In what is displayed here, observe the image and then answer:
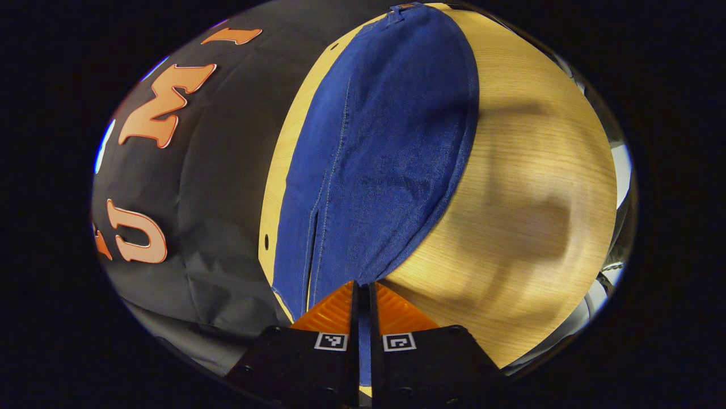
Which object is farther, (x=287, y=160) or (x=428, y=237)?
(x=287, y=160)

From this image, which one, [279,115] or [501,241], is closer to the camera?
[501,241]

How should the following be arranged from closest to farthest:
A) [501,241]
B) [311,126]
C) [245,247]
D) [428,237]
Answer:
[501,241] → [428,237] → [311,126] → [245,247]

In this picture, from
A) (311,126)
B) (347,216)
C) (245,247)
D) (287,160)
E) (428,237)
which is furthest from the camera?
(245,247)

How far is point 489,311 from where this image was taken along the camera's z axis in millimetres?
86

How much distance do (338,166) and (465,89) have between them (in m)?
0.182

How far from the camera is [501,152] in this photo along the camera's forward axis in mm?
93

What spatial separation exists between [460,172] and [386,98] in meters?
0.132

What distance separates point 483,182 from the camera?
0.105m

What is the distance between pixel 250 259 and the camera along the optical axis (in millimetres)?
641

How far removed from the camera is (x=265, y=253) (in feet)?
1.867

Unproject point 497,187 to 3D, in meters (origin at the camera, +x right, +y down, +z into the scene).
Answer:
(0.092, -0.016, 0.097)

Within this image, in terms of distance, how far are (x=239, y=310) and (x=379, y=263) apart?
0.808 metres

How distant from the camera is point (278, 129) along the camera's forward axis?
60.4cm

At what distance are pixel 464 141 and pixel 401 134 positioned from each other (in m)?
0.065

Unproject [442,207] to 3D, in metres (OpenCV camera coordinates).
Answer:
(0.061, 0.000, 0.128)

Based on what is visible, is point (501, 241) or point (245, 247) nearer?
point (501, 241)

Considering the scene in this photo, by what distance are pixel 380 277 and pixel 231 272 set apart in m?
0.728

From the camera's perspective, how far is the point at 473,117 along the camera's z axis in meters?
0.106

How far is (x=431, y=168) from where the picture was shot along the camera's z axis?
13.4 centimetres

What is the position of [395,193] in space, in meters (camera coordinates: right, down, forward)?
(0.031, -0.015, 0.162)

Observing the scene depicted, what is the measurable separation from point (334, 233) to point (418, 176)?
0.439ft

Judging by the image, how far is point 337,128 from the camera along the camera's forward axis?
245 millimetres
